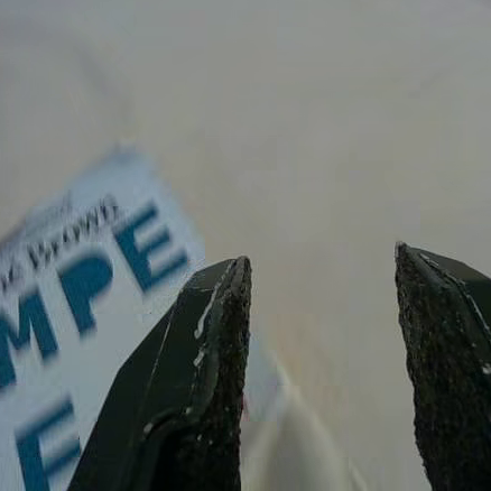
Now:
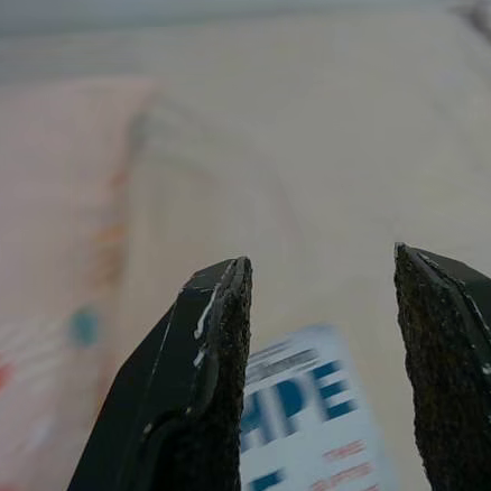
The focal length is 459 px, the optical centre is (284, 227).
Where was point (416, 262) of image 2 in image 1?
on the gripper
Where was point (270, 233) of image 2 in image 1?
[63, 113]
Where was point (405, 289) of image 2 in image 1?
on the gripper
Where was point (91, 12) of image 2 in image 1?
out of view
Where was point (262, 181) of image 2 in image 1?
[54, 63]
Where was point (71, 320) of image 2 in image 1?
out of view
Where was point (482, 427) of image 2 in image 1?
on the gripper
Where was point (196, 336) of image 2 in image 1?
on the gripper
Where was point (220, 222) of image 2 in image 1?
out of view
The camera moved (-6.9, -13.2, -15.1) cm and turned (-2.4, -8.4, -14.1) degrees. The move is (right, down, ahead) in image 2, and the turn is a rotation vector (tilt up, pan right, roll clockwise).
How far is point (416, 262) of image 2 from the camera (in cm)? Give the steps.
In image 1: it moves with the camera, so can't triangulate
Depth by eye ≈ 9.4 cm
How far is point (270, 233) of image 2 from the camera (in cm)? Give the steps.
In image 1: (63, 113)
Lens distortion: small
Without the rotation = (63, 113) rotated by (2.4, 8.4, 14.1) degrees = (173, 58)
Parallax in y = 58 − 233 = -175 px
Pixels from centre = 58 − 227 = -169 px
Depth = (focal length × move down − pixels from centre × move ahead) ÷ parallax = (459 × (-13.2) − (-169) × (-15.1)) ÷ (-175) = (-6058.8 − 2551.9) ÷ (-175) = -8610.7 ÷ (-175) = 49.2 cm
